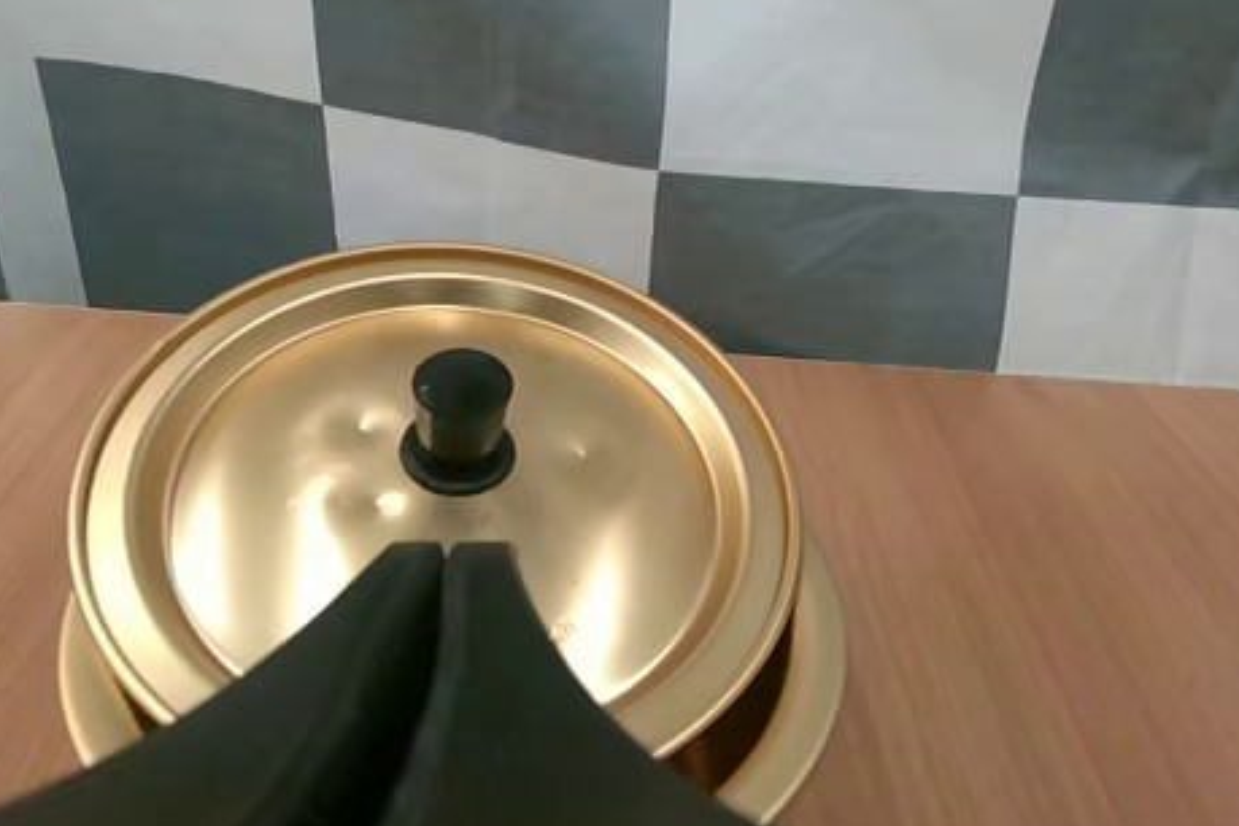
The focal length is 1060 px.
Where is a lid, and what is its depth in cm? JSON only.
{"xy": [368, 400], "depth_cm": 26.8}
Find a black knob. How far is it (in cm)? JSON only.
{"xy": [457, 449], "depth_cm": 23.7}
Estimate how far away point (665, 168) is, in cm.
44.5
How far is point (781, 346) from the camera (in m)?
0.467
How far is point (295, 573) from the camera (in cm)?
22.8
